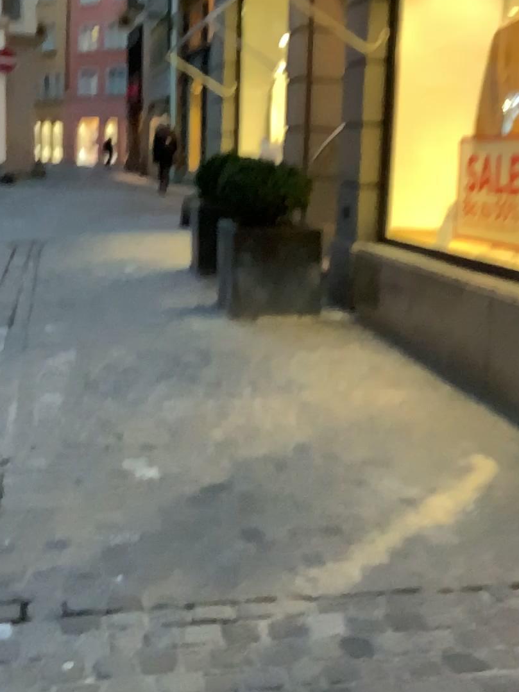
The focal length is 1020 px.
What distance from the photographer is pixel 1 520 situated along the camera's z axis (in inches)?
130

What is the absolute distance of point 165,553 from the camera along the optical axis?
307 cm

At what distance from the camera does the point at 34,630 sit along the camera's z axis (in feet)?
8.46

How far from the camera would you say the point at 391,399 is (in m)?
4.79

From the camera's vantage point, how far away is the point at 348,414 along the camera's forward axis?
14.9ft

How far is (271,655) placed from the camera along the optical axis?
249 cm

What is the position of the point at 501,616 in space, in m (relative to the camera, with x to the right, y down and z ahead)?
(0.63, 0.70, 2.70)

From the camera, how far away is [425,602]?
2782 millimetres

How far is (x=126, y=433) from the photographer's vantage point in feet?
13.8

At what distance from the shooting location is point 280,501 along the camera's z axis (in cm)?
351
